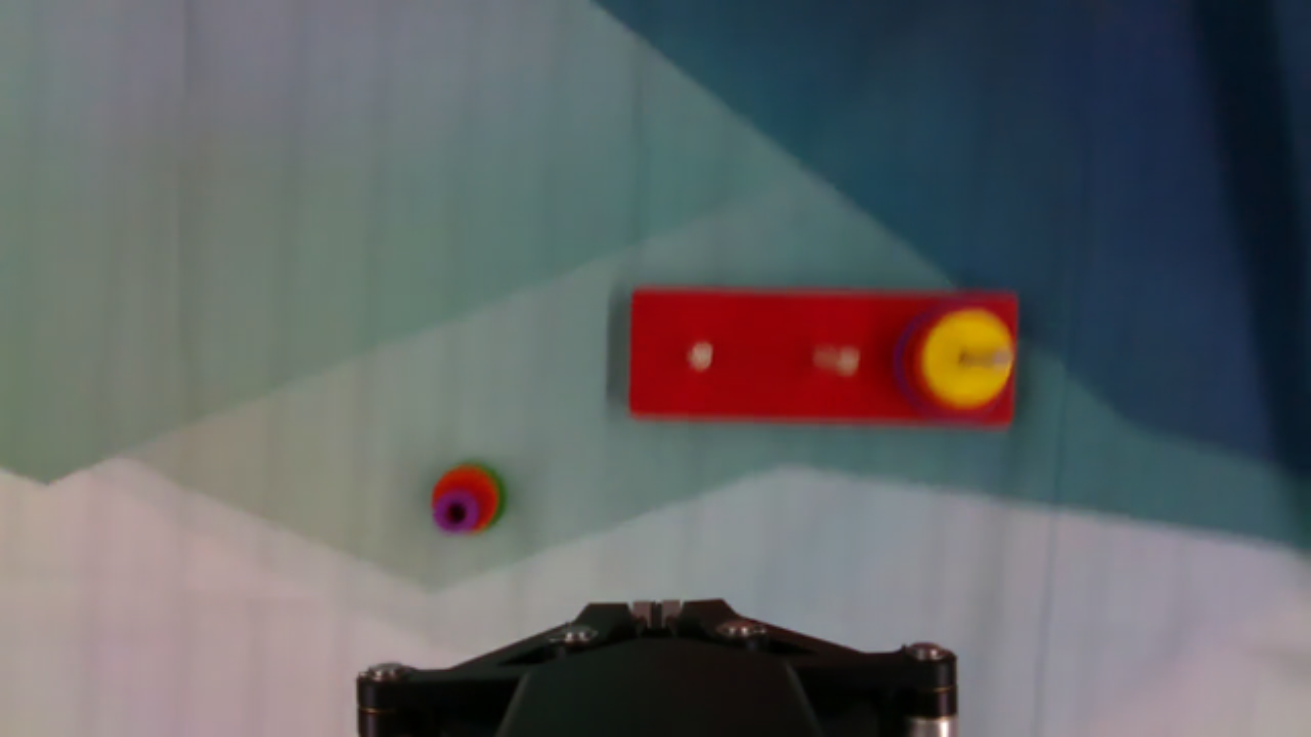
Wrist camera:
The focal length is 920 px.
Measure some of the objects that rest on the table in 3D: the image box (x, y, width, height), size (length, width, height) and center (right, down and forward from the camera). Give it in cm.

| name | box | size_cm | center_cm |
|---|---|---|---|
| stacked colorful rings | [432, 463, 72, 71] | [2.9, 2.9, 2.5] | [-8.7, 5.9, 43.1] |

